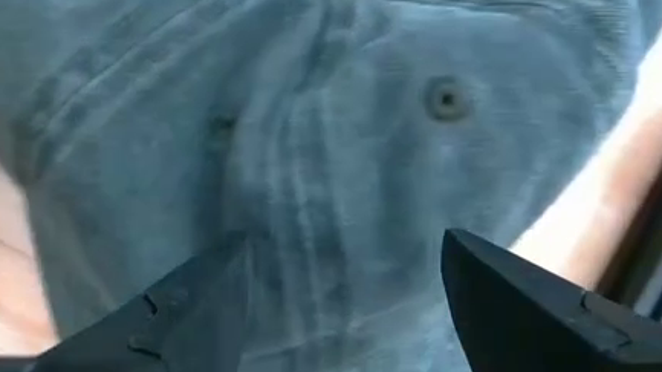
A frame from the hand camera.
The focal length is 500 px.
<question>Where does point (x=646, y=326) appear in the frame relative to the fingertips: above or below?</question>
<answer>below</answer>
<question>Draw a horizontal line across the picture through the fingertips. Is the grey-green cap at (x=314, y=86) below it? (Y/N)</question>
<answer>N</answer>
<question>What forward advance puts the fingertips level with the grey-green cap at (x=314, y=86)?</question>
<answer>approx. 0.028 metres</answer>
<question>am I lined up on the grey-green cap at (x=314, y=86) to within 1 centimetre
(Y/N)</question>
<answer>N</answer>
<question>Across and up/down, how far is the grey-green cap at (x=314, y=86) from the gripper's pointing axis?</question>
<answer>left: 0.009 metres, up: 0.030 metres</answer>
